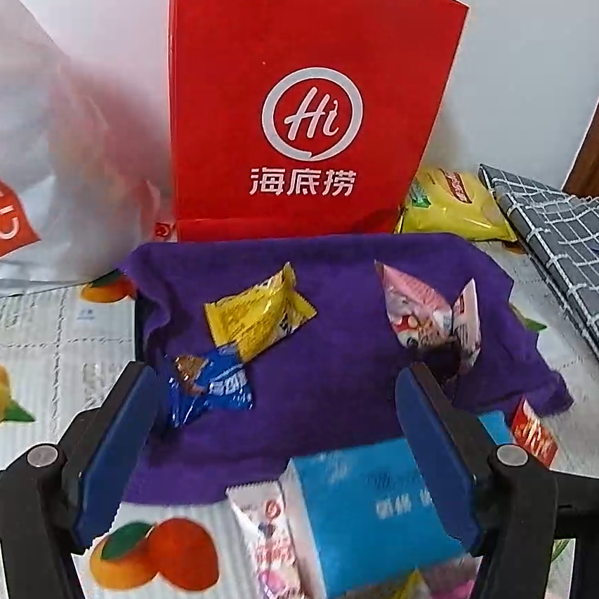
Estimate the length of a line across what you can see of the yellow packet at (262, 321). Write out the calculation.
Real span ≈ 4.6 cm
Opposite edges: (245, 290), (274, 343)
Span in pixels = √((274 - 245)² + (343 - 290)²) = 60 px
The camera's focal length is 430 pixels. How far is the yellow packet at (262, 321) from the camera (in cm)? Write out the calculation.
Depth = focal length × real span / span in pixels = 430 × 4.6 / 60 = 33.0 cm
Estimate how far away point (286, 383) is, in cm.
32.2
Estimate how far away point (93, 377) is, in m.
0.302
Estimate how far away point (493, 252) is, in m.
0.482
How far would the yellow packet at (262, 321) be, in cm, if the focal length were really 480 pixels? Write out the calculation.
Depth = focal length × real span / span in pixels = 480 × 4.6 / 60 = 36.8 cm
